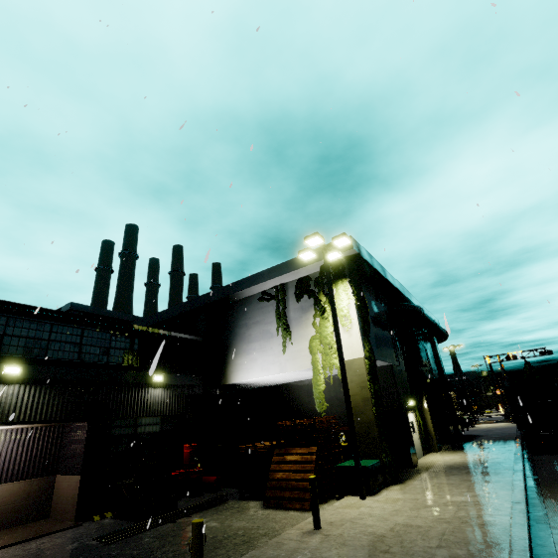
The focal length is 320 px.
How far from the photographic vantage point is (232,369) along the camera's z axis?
18.7m

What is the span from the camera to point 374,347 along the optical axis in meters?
16.9

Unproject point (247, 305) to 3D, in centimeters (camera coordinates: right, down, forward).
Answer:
(-188, 172, 1950)

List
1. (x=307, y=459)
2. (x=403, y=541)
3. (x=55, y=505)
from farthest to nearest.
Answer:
(x=55, y=505)
(x=307, y=459)
(x=403, y=541)

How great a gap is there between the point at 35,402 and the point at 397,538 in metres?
12.6

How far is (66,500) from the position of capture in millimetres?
12197

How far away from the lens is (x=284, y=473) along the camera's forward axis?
455 inches

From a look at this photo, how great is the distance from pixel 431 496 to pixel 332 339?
7.10 meters

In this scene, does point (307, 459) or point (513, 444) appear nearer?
point (307, 459)

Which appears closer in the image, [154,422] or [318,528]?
[318,528]

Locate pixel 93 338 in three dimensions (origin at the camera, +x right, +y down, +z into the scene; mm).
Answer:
(-8245, 2716, 14274)

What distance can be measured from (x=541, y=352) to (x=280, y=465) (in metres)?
48.1

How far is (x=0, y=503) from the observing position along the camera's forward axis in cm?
1158

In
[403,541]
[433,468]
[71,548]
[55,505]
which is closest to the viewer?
[403,541]

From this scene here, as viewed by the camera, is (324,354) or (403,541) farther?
(324,354)

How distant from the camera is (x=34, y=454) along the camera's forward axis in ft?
41.9

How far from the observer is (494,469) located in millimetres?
13101

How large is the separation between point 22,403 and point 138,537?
20.7 feet

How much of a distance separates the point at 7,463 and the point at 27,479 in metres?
0.98

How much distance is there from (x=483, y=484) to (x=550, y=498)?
190cm

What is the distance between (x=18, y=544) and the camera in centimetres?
984

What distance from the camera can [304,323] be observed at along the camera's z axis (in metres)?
16.7

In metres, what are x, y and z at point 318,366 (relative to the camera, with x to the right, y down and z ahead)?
(1.95, 4.38, 15.41)
